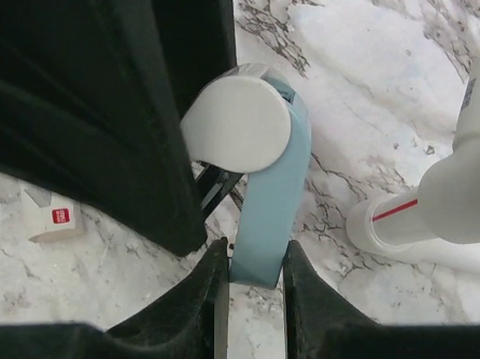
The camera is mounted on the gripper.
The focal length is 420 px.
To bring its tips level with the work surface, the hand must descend 0.126m.
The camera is 0.276m above the work surface.
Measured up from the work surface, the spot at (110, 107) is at 0.186m.
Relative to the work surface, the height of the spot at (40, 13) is 0.197m.
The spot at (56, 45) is 0.193m above the work surface.
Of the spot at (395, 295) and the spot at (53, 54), the spot at (53, 54) is higher.
